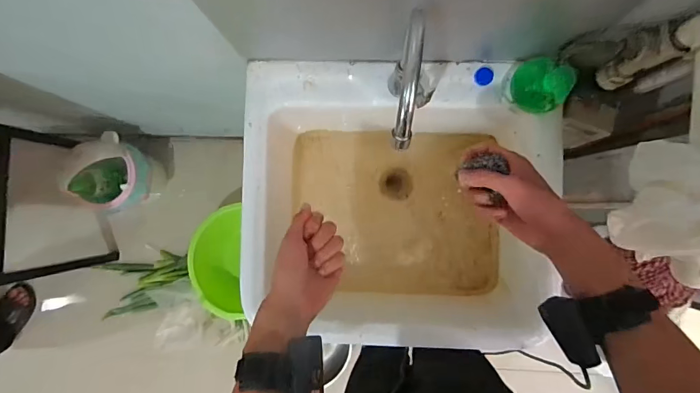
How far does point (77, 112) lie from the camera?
1.269m

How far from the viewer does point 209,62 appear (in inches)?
57.79

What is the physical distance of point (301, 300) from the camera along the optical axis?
1.533 ft

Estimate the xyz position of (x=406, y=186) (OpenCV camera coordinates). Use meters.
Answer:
(0.124, -0.023, 0.866)

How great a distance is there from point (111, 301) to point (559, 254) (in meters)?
1.771

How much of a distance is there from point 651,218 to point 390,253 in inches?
19.07

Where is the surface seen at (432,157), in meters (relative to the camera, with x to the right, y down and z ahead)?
(0.176, -0.083, 0.844)

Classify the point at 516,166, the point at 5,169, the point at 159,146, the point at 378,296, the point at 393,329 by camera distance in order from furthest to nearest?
the point at 159,146 > the point at 5,169 > the point at 378,296 > the point at 393,329 > the point at 516,166

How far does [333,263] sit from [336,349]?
94.4 centimetres

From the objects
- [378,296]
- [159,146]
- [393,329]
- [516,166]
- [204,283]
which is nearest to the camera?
[516,166]

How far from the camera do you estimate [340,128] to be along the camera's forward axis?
830 millimetres

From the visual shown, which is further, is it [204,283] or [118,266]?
[118,266]

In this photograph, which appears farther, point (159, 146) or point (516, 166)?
point (159, 146)

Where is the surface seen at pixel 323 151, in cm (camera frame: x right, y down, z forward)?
(-5.7, -9.7, 85.4)

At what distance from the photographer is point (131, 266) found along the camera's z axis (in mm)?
1618

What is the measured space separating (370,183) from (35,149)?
1033mm

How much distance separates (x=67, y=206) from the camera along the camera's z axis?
1.367 meters

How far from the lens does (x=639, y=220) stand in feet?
1.632

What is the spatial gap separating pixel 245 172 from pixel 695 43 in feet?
2.192

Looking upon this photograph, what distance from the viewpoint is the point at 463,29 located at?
0.660 metres

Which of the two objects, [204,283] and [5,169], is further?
[204,283]

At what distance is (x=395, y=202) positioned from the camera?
2.858 feet

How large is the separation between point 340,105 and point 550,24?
14.36 inches
